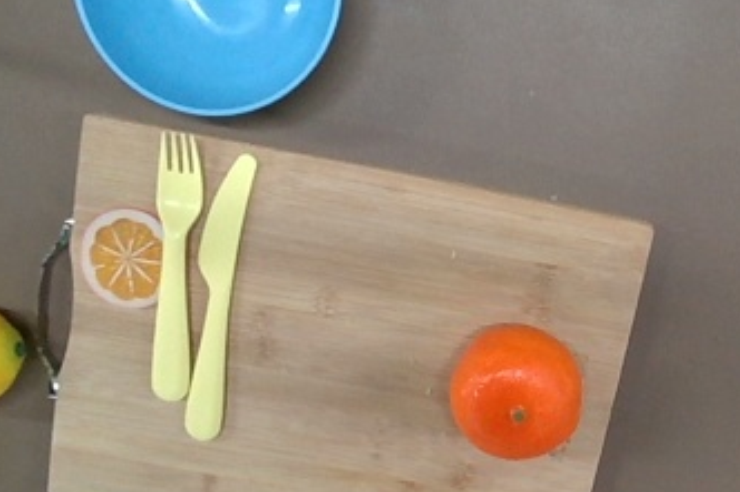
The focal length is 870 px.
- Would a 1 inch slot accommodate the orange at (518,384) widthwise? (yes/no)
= No
